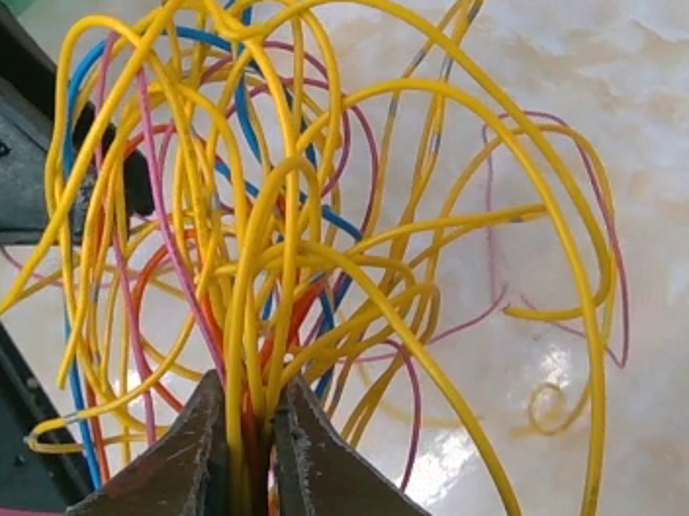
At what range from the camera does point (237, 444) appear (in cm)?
10.3

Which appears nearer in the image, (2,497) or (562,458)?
(562,458)

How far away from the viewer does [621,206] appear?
304 mm

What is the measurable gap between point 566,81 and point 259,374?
242mm

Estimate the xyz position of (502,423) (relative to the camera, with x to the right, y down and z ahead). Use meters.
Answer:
(0.061, 0.064, 0.302)

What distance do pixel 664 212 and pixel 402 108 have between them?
0.373 feet

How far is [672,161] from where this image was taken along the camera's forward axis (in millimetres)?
301

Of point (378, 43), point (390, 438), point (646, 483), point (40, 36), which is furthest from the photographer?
point (40, 36)

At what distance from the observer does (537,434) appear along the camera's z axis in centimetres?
29.7

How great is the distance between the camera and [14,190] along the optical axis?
18.2cm

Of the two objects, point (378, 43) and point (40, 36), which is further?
point (40, 36)

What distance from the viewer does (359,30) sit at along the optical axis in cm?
35.1

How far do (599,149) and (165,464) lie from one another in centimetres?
25.7

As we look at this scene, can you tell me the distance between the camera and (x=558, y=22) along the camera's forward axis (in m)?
0.325

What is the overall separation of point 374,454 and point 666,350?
0.118 m

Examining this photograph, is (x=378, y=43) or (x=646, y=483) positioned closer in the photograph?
(x=646, y=483)

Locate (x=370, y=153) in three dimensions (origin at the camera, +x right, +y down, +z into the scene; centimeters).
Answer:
(1.1, -4.5, 33.8)

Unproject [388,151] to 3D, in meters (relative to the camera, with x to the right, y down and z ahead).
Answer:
(0.018, -0.046, 0.336)

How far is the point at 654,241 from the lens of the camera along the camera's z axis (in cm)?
29.8

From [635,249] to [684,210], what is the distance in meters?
0.022

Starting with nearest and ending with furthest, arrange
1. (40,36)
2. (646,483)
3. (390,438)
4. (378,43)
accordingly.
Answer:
(646,483)
(390,438)
(378,43)
(40,36)

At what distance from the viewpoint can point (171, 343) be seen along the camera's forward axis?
35.2 centimetres

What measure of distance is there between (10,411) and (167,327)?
97 mm
